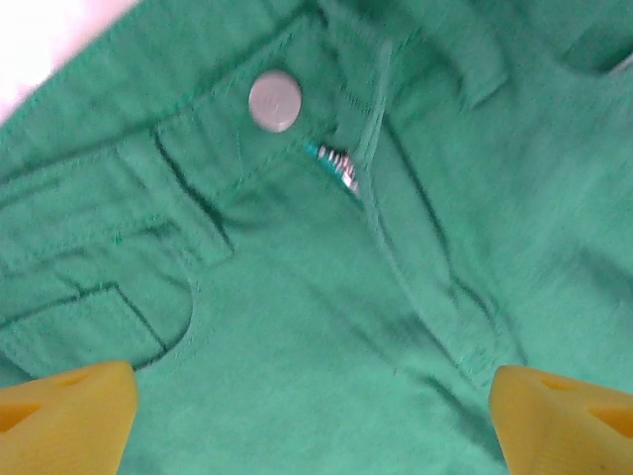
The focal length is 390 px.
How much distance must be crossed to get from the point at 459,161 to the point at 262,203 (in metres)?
0.07

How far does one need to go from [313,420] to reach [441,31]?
182mm

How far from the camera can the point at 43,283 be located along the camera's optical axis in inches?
6.28

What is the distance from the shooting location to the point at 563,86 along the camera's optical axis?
131mm

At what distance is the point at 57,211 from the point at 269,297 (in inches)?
3.47

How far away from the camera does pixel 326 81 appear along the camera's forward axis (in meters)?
0.13

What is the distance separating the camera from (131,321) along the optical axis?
0.563 feet

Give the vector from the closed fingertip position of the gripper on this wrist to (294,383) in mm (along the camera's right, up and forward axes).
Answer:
(-8, -35, 95)

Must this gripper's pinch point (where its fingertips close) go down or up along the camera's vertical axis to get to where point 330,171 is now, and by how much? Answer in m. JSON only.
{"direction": "up", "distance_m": 0.059}

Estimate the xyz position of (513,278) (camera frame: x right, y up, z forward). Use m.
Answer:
(0.085, -0.016, 0.160)

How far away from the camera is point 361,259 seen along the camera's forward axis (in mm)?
158

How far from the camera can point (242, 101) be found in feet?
0.43

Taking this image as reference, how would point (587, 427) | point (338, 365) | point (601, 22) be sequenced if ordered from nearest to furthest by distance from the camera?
point (587, 427)
point (601, 22)
point (338, 365)

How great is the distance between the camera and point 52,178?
14.2 centimetres

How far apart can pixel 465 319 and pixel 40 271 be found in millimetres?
179

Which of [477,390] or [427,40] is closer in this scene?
[427,40]

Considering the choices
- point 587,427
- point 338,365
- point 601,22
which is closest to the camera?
point 587,427

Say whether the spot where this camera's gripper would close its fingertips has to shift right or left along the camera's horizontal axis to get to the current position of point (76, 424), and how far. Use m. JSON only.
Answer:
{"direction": "left", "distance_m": 0.045}

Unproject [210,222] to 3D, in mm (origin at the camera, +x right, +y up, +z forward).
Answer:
(-38, 7, 148)

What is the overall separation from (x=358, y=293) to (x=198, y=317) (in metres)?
0.07

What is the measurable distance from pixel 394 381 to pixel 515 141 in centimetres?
11.9

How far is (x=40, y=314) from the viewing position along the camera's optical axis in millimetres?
165

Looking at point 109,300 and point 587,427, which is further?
point 109,300

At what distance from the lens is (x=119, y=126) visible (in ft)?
0.45

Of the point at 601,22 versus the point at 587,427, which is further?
the point at 601,22

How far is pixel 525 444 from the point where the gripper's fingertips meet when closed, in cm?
4.7

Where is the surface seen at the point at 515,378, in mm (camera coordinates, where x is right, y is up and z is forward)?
(45, -30, 85)
